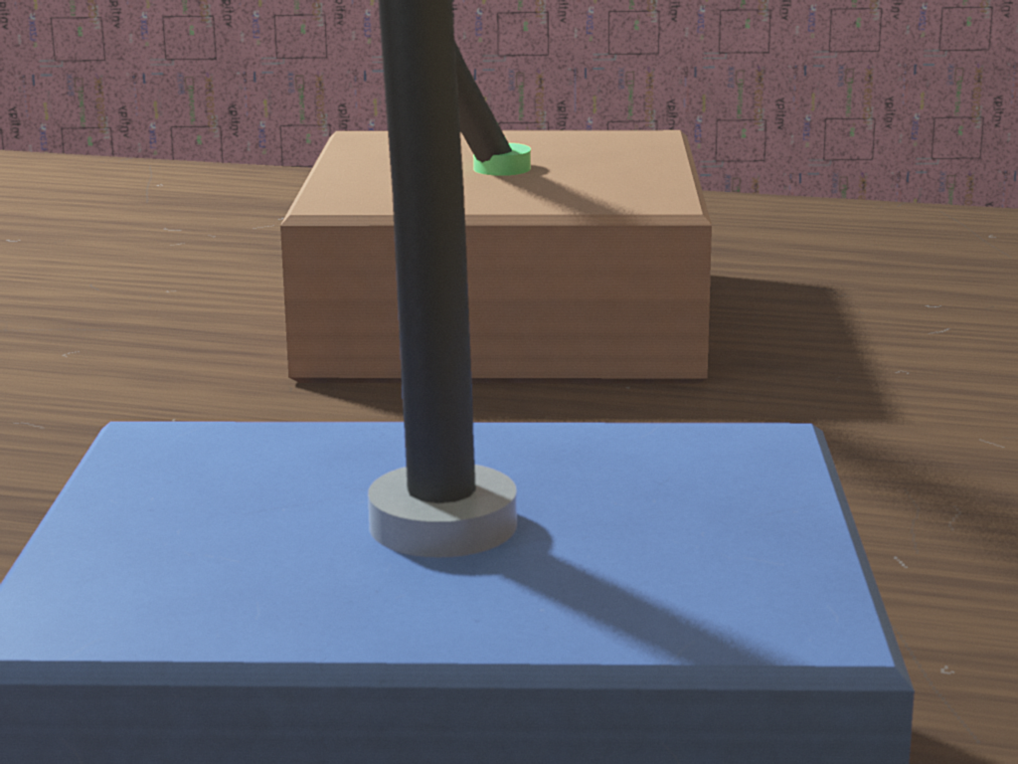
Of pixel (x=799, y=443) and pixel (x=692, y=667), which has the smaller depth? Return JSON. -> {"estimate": "pixel (x=692, y=667)"}
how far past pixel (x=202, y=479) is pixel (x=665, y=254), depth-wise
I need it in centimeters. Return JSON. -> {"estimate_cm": 15.6}
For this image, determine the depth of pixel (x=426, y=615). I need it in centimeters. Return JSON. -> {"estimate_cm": 21.6}
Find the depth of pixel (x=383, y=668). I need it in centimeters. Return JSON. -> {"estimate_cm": 20.5}
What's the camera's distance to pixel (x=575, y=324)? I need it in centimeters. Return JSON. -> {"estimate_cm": 41.8}
